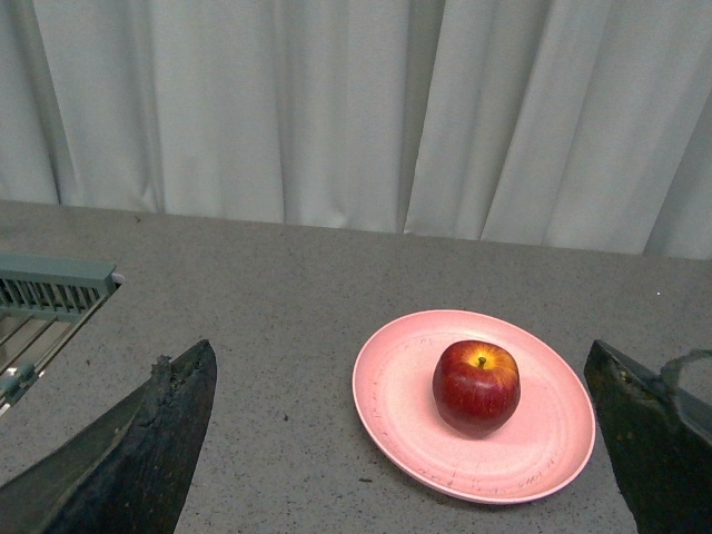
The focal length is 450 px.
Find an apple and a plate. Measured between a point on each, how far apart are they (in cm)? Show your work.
Apple: at (475, 377), depth ≈ 37.6 cm
Plate: at (537, 453), depth ≈ 39.7 cm
Offset in the image plane ≈ 9.7 cm
Depth offset = 39.7 - 37.6 = 2.1 cm
Straight-line distance = sqrt(offset in the image plane^2 + depth offset^2) = sqrt(9.7^2 + 2.1^2) = 9.9 cm
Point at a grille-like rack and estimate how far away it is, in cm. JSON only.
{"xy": [50, 295], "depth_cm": 60.8}
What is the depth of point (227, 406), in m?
0.43
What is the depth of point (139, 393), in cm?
7.8
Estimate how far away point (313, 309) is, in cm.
56.2
